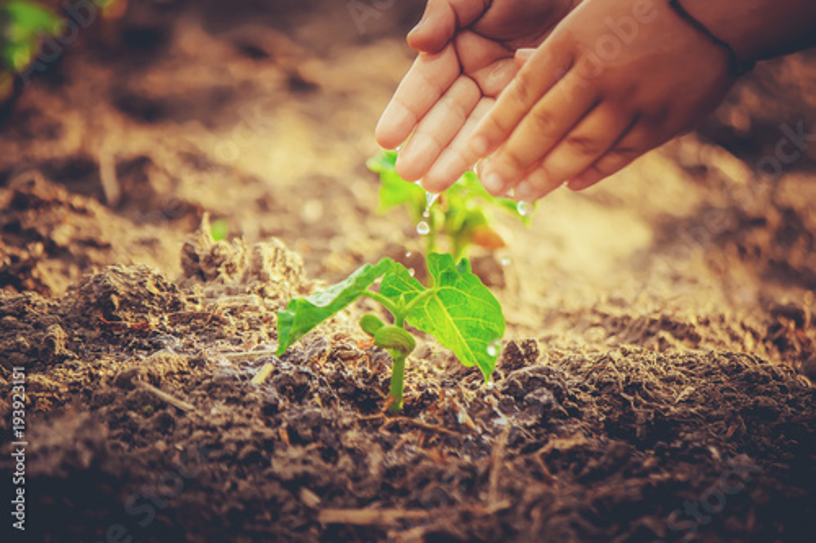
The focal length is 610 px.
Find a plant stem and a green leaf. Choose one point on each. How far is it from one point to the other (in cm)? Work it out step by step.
Plant stem: at (397, 380), depth ≈ 26.4 cm
Green leaf: at (452, 310), depth ≈ 26.9 cm
Gap across the image ≈ 3.8 cm
Depth gap = 26.9 − 26.4 = 0.5 cm
Total distance = √(gap across the image² + depth gap²) = √(3.8² + 0.5²) = 3.8 cm
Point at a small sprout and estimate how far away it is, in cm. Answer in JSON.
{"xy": [412, 307], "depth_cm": 26.1}
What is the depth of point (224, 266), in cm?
37.0
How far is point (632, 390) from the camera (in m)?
0.293
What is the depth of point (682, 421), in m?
0.278
